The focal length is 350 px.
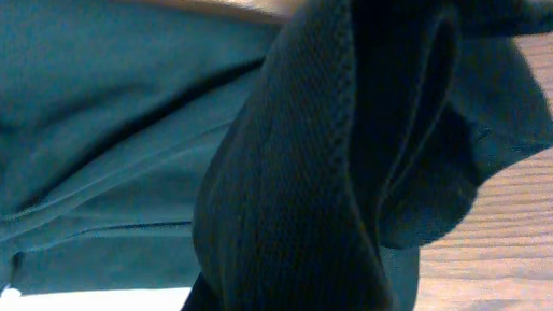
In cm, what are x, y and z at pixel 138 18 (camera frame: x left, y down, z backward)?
(7.0, -7.0, -17.1)

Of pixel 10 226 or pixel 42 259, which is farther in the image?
pixel 42 259

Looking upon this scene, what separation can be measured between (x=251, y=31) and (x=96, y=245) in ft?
0.533

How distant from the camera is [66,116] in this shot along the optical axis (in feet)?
0.605

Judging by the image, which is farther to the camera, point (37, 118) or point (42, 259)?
point (42, 259)

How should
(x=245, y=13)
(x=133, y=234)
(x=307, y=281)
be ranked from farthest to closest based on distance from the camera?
1. (x=133, y=234)
2. (x=245, y=13)
3. (x=307, y=281)

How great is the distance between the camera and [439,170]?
18.4cm

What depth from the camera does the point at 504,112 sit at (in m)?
0.183

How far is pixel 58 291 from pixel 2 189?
88 millimetres

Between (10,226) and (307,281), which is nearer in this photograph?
(307,281)

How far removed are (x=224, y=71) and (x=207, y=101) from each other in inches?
0.71

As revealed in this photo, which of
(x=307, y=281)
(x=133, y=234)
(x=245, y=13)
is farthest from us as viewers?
(x=133, y=234)

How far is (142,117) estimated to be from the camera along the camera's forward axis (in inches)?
7.26

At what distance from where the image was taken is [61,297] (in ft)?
0.770

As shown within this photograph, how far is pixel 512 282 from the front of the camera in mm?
228

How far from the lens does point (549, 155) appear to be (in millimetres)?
200

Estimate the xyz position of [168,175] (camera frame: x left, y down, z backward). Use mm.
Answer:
(62, 12, -198)

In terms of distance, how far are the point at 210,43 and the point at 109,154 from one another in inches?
3.23

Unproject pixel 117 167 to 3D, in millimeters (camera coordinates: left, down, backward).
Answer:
(88, 7, -188)

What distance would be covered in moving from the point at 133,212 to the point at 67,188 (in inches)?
1.52

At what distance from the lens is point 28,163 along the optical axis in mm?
184

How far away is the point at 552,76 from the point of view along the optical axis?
0.186 metres
